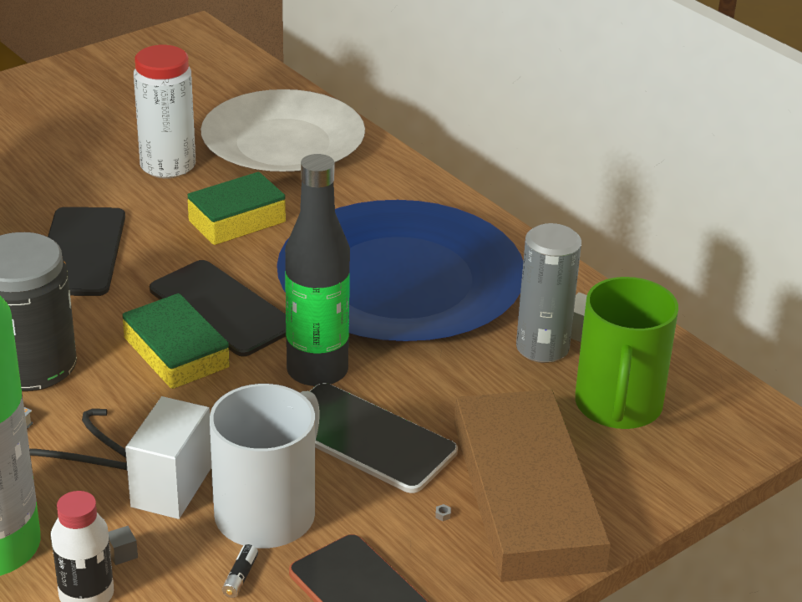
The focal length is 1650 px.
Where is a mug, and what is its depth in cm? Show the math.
Location: (626, 355)
Edges: (614, 427), (636, 278)
Apparent span = sqrt((636 - 614)**2 + (427 - 278)**2) = 151 px
Physical span ~ 14.1 cm
Depth = focal length * physical span / apparent span = 1650 * 14.1 / 151 = 154.1 cm
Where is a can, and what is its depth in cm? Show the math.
Location: (548, 292)
Edges: (540, 362), (555, 223)
Apparent span = sqrt((555 - 540)**2 + (362 - 223)**2) = 140 px
Physical span ~ 14.0 cm
Depth = focal length * physical span / apparent span = 1650 * 14.0 / 140 = 165.0 cm
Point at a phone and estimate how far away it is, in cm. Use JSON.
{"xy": [88, 246], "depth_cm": 174.6}
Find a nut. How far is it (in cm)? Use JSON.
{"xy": [443, 509], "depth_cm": 144.0}
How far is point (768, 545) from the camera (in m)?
1.900
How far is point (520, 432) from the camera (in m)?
1.480
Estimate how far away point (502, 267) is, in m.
1.730
